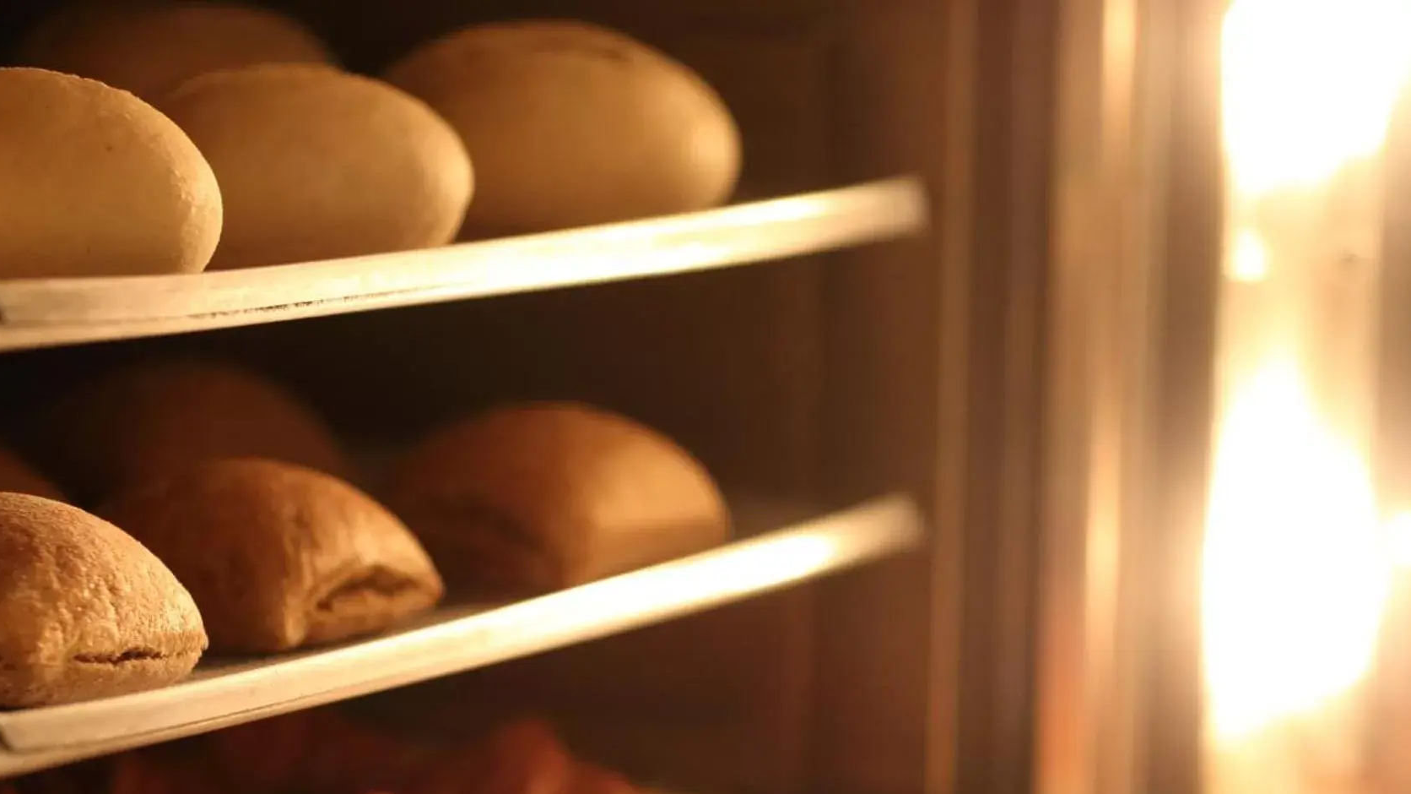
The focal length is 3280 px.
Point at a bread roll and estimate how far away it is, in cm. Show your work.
Pixel: (574, 125)
Edge pixels: (387, 77), (740, 166)
Apparent size = √((740 − 387)² + (166 − 77)²) = 364 px
Real size ≈ 12.0 cm
Distance = focal length × real size / apparent size = 3280 × 12.0 / 364 = 108.1 cm
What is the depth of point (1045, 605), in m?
1.160
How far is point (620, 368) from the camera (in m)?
1.266
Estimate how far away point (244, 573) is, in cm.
97.0
